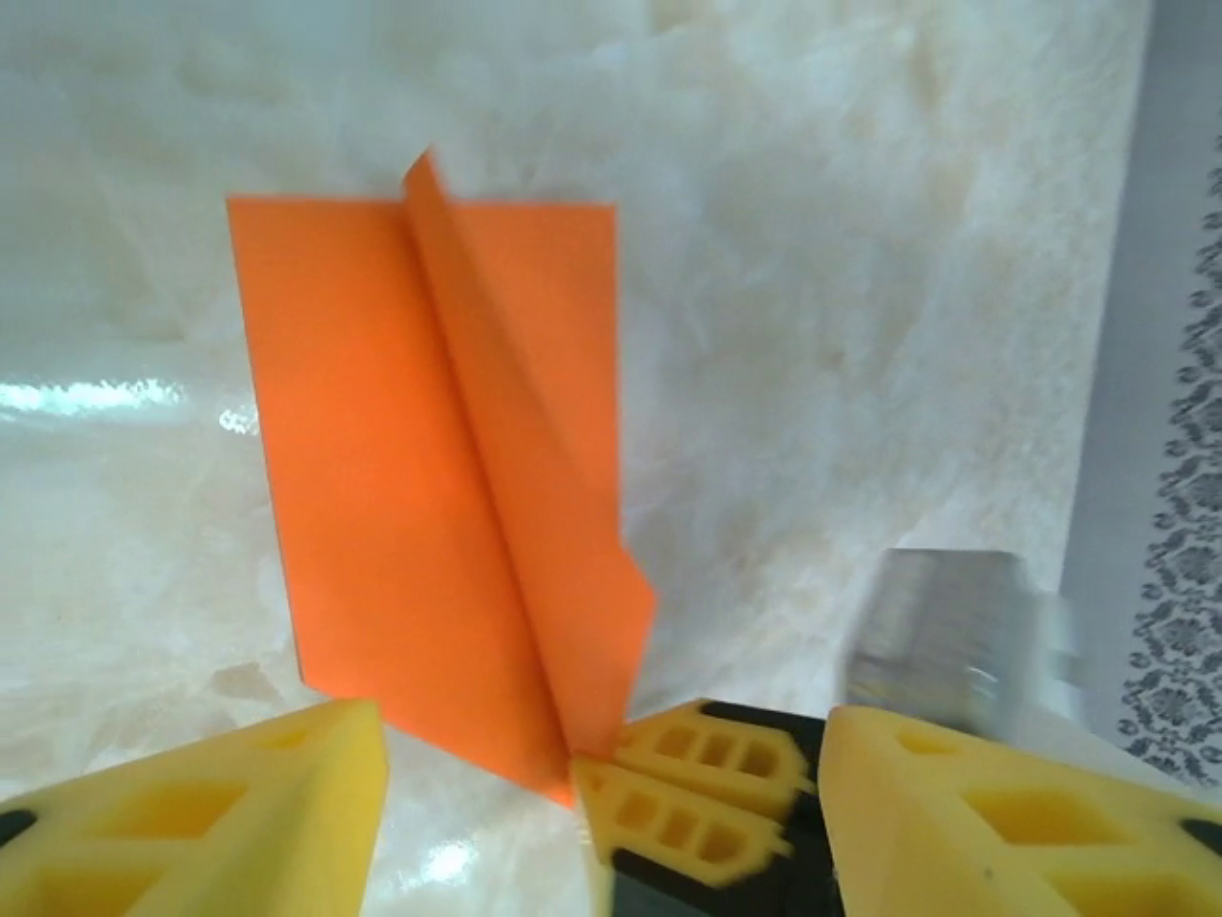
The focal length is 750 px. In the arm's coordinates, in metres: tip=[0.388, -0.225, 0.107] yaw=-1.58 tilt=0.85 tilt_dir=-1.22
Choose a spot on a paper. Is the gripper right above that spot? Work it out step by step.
Paper: at (430, 335)
Going straight down, the gripper lands at: (287, 575)
Gap right in the picture ≈ 0.036 m
Gap up in the picture ≈ 0.048 m
Picture right, in the arm's axes = (cos(yaw), sin(yaw)) = (cos(-1.58), sin(-1.58)) = (-0.009, -1.000)
Picture up, in the arm's axes = (-sin(yaw), cos(yaw)) = (1.000, -0.009)
Move = gap right × picture right + gap up × picture up = 0.036 × (-0.009, -1.000) + 0.048 × (1.000, -0.009) = (0.048, -0.036) m
Target = tip + move = (0.388, -0.225) + (0.048, -0.036) = (0.436, -0.261) m
Length of the move = √(0.048² + (-0.036)²) = 0.060 m
Lined up (within 0.02 m)? 0.060 ≥ 0.02, so no
